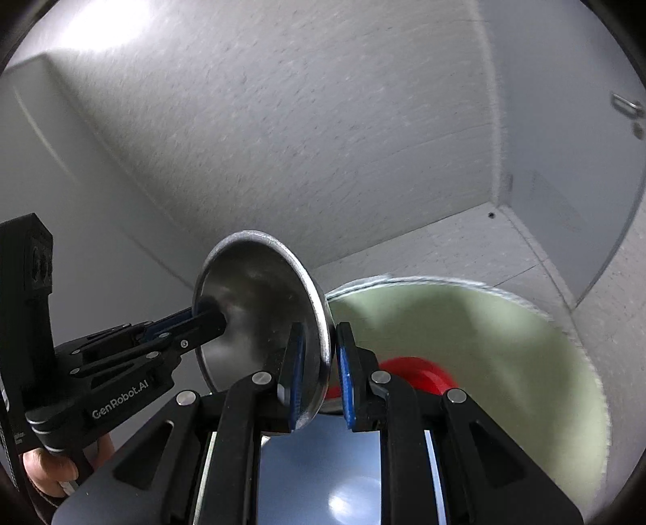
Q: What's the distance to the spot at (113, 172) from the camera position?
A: Roughly 84.1 centimeters.
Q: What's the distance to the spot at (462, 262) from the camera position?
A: Roughly 116.5 centimeters.
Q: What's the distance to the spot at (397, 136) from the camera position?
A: Roughly 100.0 centimeters.
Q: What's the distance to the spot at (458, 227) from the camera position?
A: Roughly 130.3 centimeters.
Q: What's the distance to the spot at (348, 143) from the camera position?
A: Roughly 102.6 centimeters.
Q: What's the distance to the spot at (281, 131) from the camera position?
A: Roughly 95.7 centimeters.
